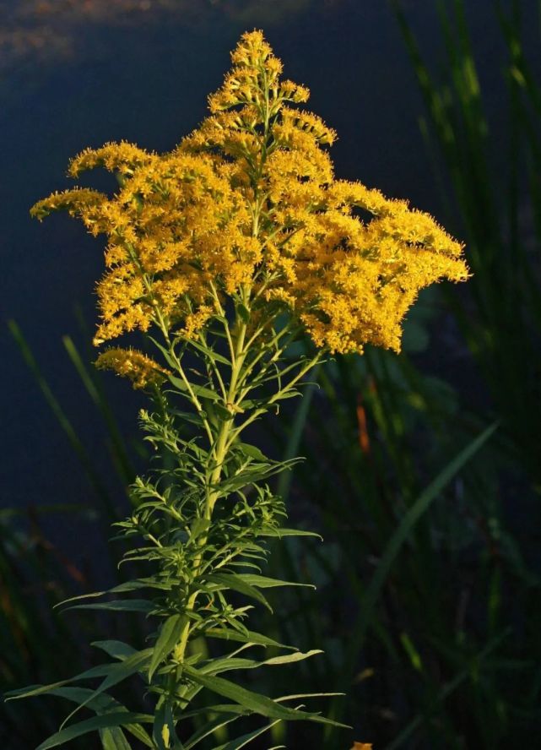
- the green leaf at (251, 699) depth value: 60.7cm
